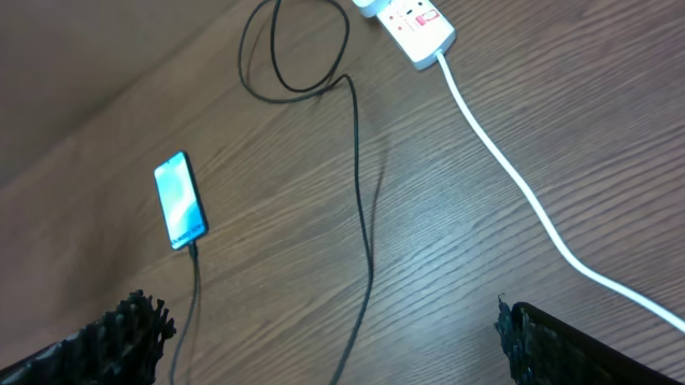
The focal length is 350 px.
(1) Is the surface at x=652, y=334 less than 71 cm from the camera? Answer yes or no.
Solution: yes
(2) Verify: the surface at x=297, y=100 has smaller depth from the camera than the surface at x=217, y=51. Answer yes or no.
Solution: yes
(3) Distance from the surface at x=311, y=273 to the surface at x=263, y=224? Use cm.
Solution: 10.6 cm
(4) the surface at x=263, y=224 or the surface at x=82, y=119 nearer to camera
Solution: the surface at x=263, y=224
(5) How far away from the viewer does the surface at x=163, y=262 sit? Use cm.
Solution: 57.4 cm
